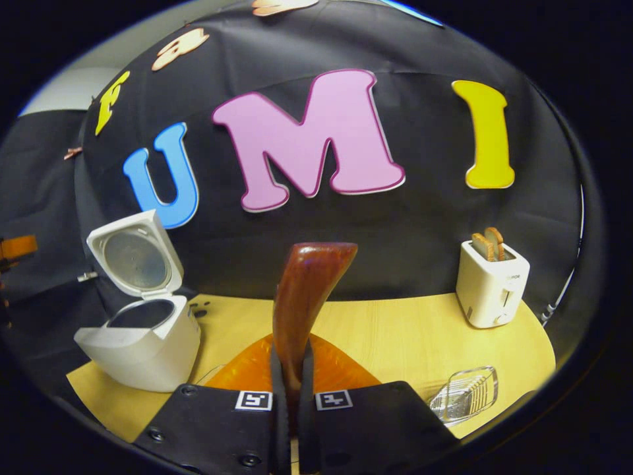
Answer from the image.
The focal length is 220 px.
is the spot at pixel (x=288, y=88) more distant from the lens than the spot at pixel (x=161, y=297)
no

For this photo, is the spot at pixel (x=369, y=134) or the spot at pixel (x=222, y=180) closer to the camera?
the spot at pixel (x=369, y=134)

Answer this for the image: the spot at pixel (x=418, y=368) closer to the camera than the spot at pixel (x=199, y=104)?
yes

